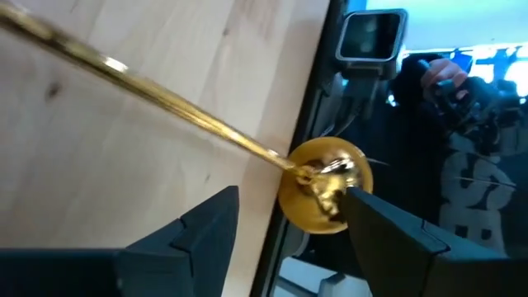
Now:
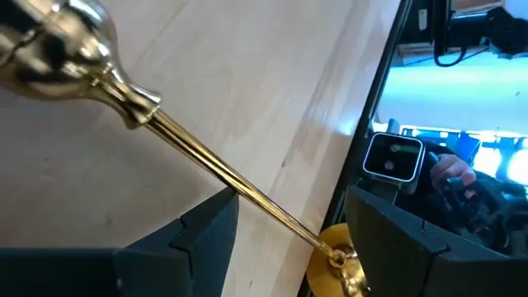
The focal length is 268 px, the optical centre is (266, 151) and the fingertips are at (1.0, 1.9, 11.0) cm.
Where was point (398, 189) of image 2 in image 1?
[379, 75]
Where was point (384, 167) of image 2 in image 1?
[361, 50]
